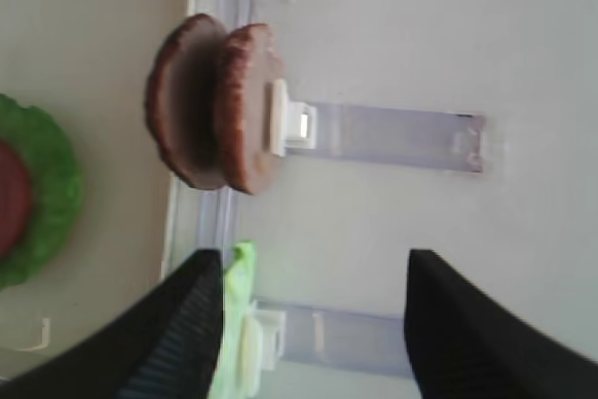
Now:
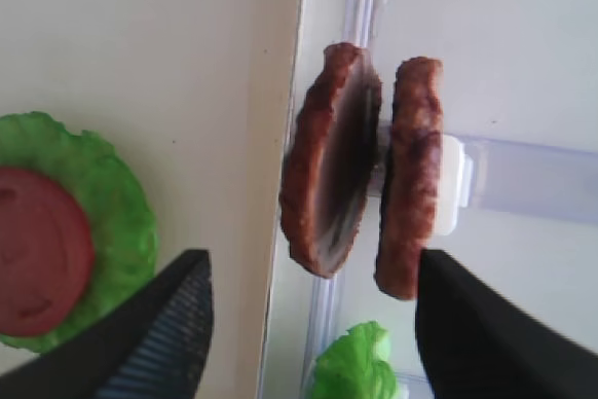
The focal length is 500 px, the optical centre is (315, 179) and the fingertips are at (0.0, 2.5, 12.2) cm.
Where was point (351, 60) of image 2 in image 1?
[199, 18]
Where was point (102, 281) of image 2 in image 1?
[37, 225]
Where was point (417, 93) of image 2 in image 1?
[236, 32]
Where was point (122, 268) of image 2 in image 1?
[53, 212]
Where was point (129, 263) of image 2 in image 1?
[59, 207]
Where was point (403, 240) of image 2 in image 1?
[224, 124]
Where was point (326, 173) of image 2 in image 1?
[175, 87]
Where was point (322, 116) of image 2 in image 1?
[170, 46]
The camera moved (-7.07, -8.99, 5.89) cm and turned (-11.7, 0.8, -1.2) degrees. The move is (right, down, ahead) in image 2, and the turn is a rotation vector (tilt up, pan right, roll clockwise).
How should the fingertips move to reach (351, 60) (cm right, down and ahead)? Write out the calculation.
Same point in image 1: (199, 18)
Lens distortion: small
Corrected for the turn = (199, 18) rotated by (11.7, -0.8, 1.2) degrees = (185, -108)
Parallax in y = -108 - 60 = -168 px
Pixels from centre = -108 - 179 = -287 px
Depth = (focal length * move down - pixels from centre * move ahead) / parallax = (500 * (-8.99) - (-287) * 5.89) / (-168) = (-4495 - (-1690.43)) / (-168) = -2804.57 / (-168) = 16.7 cm
Right of the camera = (x - centre x) * depth / focal length = (351 - 315) * 16.7 / 500 = 1.2 cm
Down from the camera = (y - centre y) * depth / focal length = (60 - 179) * 16.7 / 500 = -4.0 cm
Offset = (right, down, depth) - fingertips = (1.2, -4.0, 16.7) - (0.0, 2.5, 12.2) = (1.2, -6.5, 4.5) cm
Between the fingers? no
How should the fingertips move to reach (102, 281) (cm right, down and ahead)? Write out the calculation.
Same point in image 1: (37, 225)
Lens distortion: small
Corrected for the turn = (37, 225) rotated by (11.7, -0.8, 1.2) degrees = (27, 116)
Parallax in y = 116 - 281 = -165 px
Pixels from centre = 116 - 179 = -63 px
Depth = (focal length * move down - pixels from centre * move ahead) / parallax = (500 * (-8.99) - (-63) * 5.89) / (-165) = (-4495 - (-371.07)) / (-165) = -4123.93 / (-165) = 25.0 cm
Right of the camera ≈ -10.5 cm
Down from the camera ≈ 5.0 cm
Offset = (right, down, depth) - fingertips = (-10.5, 5.0, 25.0) - (0.0, 2.5, 12.2) = (-10.5, 2.5, 12.8) cm
Between the fingers? no
